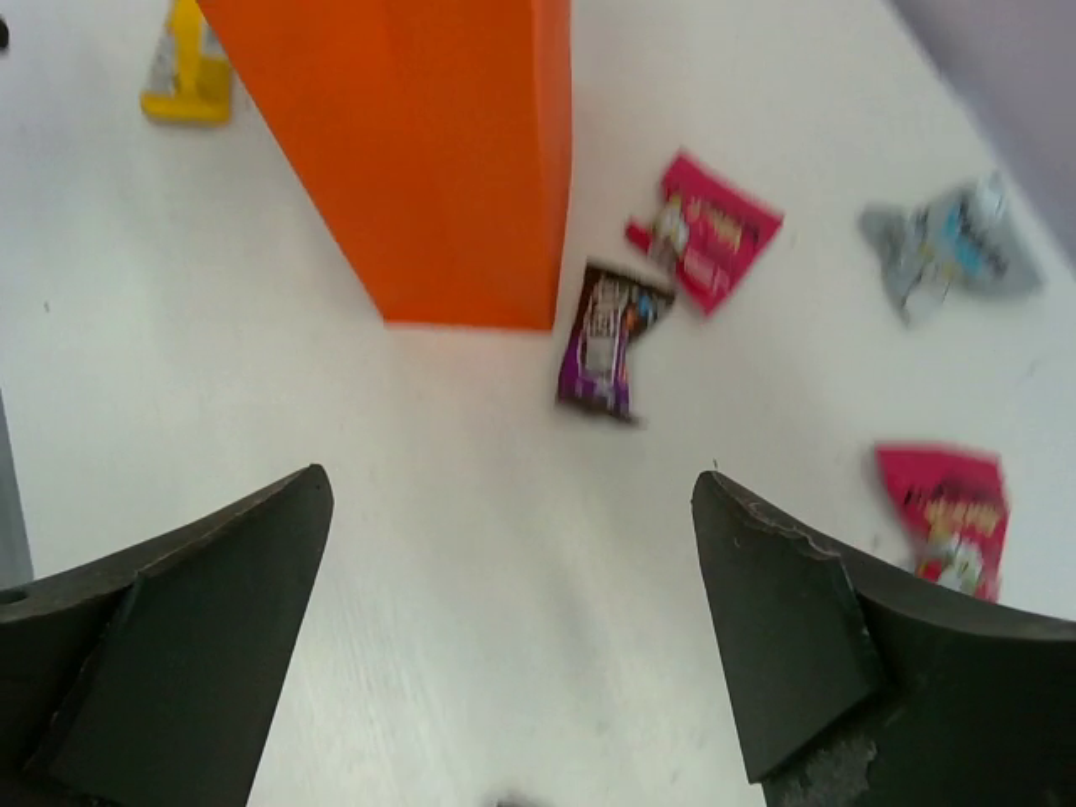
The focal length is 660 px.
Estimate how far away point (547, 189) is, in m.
0.306
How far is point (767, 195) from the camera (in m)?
0.473
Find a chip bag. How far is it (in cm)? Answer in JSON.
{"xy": [708, 234], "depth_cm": 45.0}
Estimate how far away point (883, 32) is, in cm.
51.7
